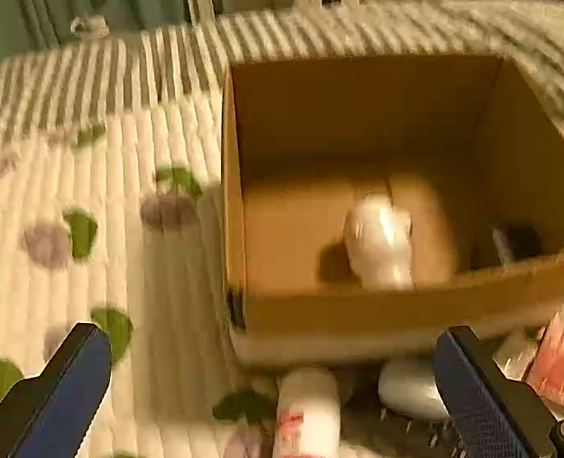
pixel column 189, row 340 camera depth (centimetres): 31.7
pixel column 136, row 190 observed depth (centimetres): 40.5
pixel column 559, row 45 z distance from camera (centimetres): 47.3
